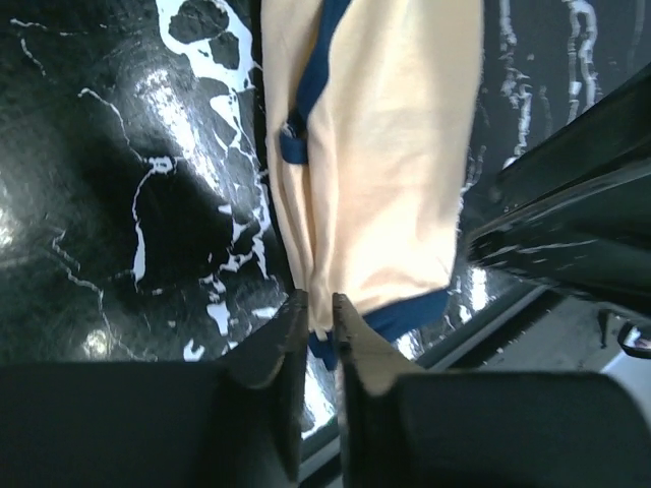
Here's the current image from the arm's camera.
Operator: How far away is the cloth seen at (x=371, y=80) from the hand's fingertips, in cm?
Robot: about 7.8cm
